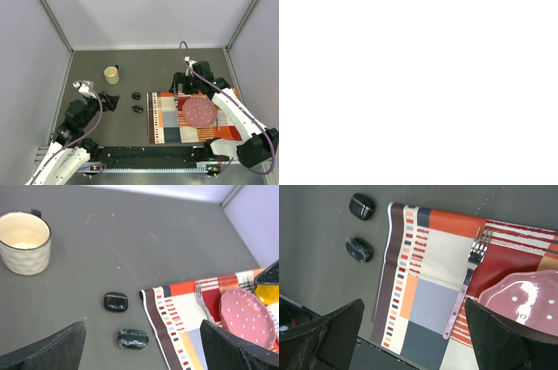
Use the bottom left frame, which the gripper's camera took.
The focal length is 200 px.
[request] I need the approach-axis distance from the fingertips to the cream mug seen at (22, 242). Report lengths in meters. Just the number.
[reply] 0.254
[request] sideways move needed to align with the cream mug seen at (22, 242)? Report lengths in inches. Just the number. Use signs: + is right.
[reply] -9.3
